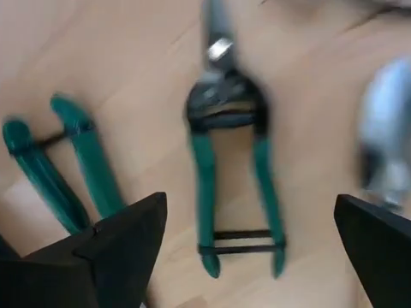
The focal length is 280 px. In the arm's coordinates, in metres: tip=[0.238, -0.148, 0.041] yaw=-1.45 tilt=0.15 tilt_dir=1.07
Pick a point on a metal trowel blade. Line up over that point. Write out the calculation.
Metal trowel blade: at (389, 116)
Spot straight below the gripper: (253, 167)
Gap right in the picture: about 0.066 m
Gap up in the picture: about 0.031 m
Picture right, in the arm's axes = (cos(yaw), sin(yaw)) = (cos(-1.45), sin(-1.45)) = (0.121, -0.993)
Picture up, in the arm's axes = (-sin(yaw), cos(yaw)) = (0.993, 0.121)
Move = gap right * picture right + gap up * picture up = 0.066 * (0.121, -0.993) + 0.031 * (0.993, 0.121) = (0.039, -0.062) m
Target = tip + move = (0.238, -0.148) + (0.039, -0.062) = (0.277, -0.210) m
Length of the move = sqrt(0.039^2 + (-0.062)^2) = 0.073 m
Lined up before the move (within 0.02 m)? 0.073 >= 0.02, so no
